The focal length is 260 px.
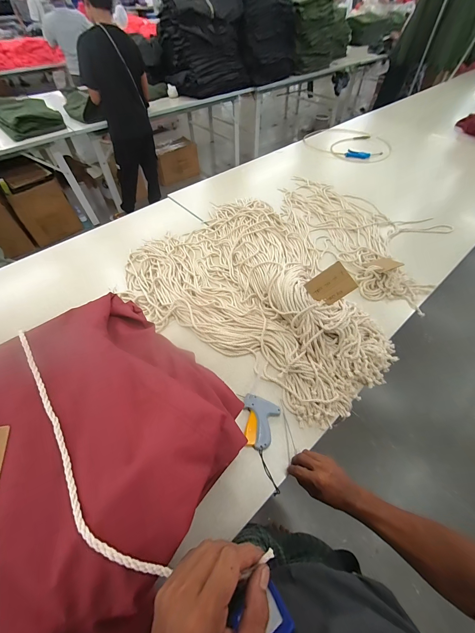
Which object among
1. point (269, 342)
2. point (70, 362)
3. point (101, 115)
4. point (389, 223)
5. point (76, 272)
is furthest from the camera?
point (101, 115)

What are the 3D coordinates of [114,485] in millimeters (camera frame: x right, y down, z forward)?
(-133, 182, 277)

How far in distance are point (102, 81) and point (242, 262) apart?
1740 mm

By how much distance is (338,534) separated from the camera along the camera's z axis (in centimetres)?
110.2

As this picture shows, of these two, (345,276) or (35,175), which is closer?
(345,276)

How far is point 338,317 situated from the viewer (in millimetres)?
690

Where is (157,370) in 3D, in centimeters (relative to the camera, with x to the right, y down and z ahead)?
(-11.5, 7.7, 36.8)

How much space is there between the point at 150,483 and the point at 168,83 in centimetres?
287.2

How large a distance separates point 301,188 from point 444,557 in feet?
4.449

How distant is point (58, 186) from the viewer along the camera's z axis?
6.742 ft

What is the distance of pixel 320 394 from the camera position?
65.4 cm

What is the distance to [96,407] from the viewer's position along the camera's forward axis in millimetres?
338

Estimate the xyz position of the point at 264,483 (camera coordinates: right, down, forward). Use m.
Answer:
(0.060, 0.366, 0.564)

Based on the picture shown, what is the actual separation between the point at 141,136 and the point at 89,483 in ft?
7.633

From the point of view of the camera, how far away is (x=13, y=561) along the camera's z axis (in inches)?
9.67

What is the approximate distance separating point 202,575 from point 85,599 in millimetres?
133

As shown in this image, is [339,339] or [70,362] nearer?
[70,362]

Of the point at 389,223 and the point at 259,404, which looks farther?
the point at 389,223

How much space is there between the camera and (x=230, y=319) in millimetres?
809

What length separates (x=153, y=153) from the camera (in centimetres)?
204.6

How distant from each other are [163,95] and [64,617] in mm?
2919

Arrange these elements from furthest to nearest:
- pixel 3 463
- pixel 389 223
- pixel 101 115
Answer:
pixel 101 115, pixel 389 223, pixel 3 463

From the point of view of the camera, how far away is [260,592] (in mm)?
218
